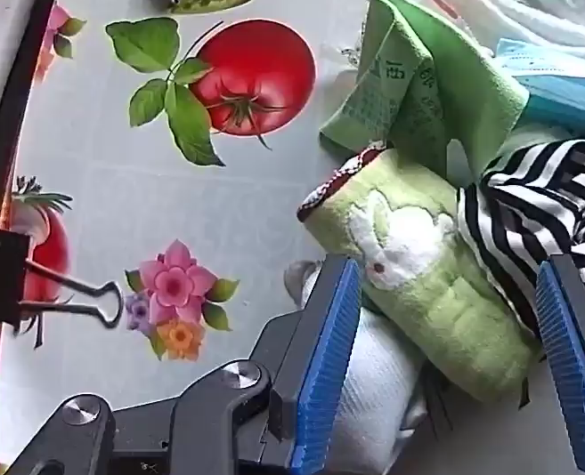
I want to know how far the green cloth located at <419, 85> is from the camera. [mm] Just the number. 219
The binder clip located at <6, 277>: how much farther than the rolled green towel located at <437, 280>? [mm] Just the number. 75
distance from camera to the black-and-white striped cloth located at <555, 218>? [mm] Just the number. 181
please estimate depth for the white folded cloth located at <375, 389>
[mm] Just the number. 207
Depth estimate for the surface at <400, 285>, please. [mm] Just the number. 208
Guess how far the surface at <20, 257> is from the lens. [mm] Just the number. 284
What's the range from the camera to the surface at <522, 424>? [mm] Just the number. 234
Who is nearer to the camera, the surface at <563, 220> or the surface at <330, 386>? surface at <330, 386>
